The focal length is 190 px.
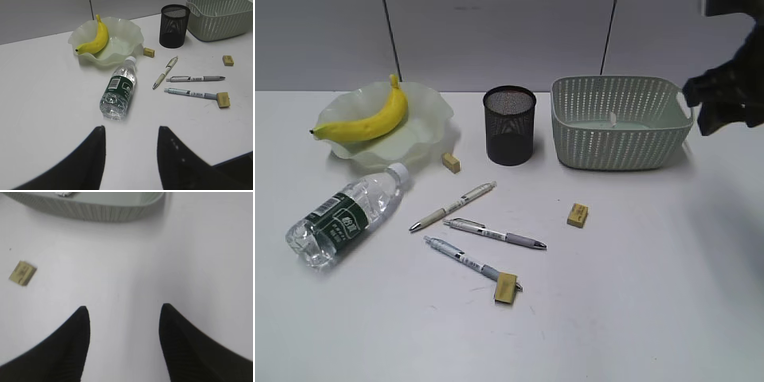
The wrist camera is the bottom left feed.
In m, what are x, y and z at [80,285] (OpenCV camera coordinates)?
(-0.068, 0.008, 0.286)

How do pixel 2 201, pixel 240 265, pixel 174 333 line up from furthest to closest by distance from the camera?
1. pixel 240 265
2. pixel 2 201
3. pixel 174 333

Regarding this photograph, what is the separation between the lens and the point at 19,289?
277mm

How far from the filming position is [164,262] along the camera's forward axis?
0.299m

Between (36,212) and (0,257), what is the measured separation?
80 mm

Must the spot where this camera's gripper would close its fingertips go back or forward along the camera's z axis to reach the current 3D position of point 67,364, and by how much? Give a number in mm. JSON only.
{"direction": "back", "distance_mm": 44}

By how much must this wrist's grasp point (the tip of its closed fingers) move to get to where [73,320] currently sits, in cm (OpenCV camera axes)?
(-2.6, -0.5, -2.4)

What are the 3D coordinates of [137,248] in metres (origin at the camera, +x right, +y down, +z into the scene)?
(0.015, -0.047, 0.295)

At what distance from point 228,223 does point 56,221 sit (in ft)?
0.862

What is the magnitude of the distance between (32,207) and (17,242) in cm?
5.9

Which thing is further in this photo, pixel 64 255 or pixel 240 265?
pixel 240 265

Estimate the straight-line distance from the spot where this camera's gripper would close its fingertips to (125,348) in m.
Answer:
0.188

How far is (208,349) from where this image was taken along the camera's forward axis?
0.074 meters

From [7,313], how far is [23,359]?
0.815ft

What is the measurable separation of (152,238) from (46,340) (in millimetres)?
245

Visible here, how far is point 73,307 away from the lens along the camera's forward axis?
28.5 cm

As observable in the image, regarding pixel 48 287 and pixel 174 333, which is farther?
pixel 48 287

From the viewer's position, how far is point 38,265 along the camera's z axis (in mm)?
279

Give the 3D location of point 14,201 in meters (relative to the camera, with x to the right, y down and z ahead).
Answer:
(-0.159, -0.110, 0.275)

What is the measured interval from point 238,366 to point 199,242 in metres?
0.269

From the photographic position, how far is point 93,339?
288mm

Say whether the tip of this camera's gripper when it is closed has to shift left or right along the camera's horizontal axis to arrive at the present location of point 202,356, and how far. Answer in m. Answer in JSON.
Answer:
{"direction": "right", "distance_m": 0.028}

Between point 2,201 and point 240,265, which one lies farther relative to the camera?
point 240,265

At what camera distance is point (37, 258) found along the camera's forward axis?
279 millimetres

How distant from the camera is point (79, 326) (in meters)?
0.094

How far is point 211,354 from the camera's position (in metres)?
0.070

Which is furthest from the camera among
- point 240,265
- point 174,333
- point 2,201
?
point 240,265
